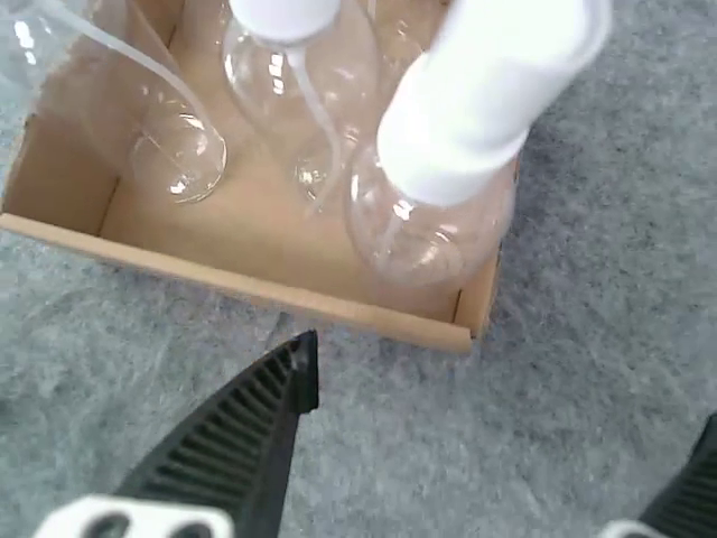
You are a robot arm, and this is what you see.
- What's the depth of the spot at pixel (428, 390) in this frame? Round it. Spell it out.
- nineteen centimetres
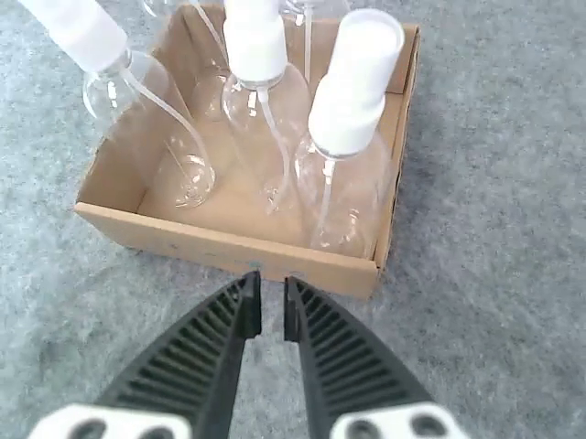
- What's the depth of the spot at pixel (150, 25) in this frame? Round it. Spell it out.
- thirty-seven centimetres
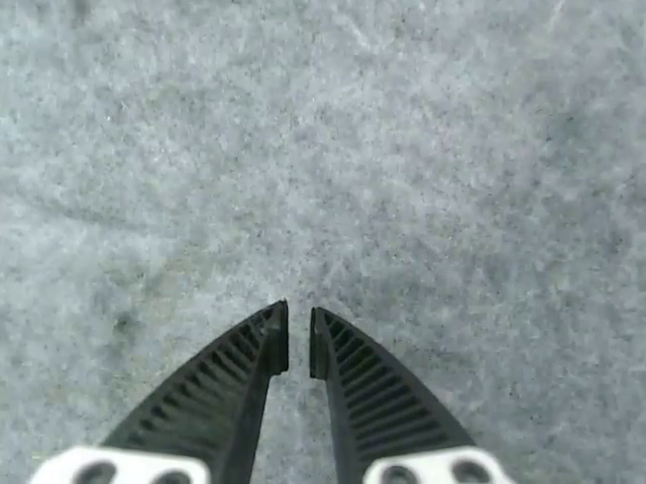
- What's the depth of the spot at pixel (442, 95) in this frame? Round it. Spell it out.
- fifteen centimetres
